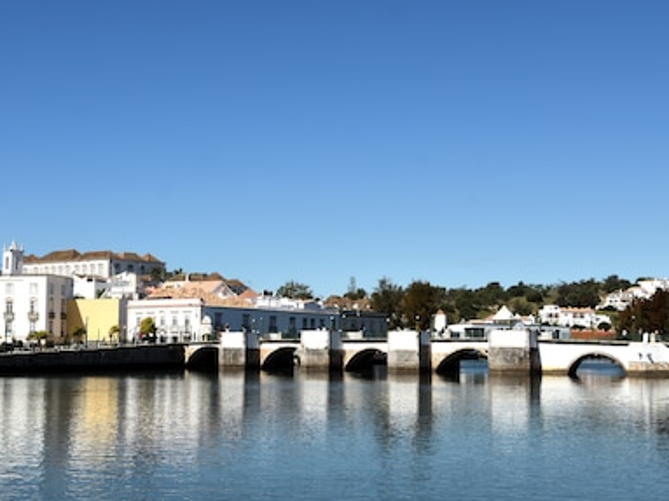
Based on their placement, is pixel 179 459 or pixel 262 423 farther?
pixel 262 423

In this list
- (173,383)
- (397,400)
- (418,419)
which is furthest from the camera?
(173,383)

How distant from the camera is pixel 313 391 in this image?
222ft

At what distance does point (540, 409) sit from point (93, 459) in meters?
28.7

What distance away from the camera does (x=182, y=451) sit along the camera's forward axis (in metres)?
34.8

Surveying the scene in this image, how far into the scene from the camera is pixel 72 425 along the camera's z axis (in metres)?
42.5

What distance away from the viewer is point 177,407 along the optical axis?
53.1 meters

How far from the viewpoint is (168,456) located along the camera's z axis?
33.3 metres

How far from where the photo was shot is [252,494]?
87.0 ft

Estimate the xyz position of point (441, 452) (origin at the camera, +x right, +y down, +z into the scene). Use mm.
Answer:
(3718, 7100, 36103)

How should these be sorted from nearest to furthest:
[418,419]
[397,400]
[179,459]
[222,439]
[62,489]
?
[62,489]
[179,459]
[222,439]
[418,419]
[397,400]

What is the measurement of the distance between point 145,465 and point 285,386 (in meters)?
41.7

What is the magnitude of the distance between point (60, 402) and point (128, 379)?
76.3 feet

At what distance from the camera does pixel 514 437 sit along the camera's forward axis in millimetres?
40602

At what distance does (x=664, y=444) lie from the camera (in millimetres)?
38733

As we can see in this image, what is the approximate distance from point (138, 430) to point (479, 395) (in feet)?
97.7

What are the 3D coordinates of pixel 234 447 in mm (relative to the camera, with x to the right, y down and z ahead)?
(-3532, 7003, 36172)

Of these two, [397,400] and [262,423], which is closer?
[262,423]

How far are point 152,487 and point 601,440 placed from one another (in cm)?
1956

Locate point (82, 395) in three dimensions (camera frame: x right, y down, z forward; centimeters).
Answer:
(-1476, 852, 5947)

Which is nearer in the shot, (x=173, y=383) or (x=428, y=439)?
(x=428, y=439)

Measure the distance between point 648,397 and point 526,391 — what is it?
26.2 feet

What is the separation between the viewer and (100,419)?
45.3m
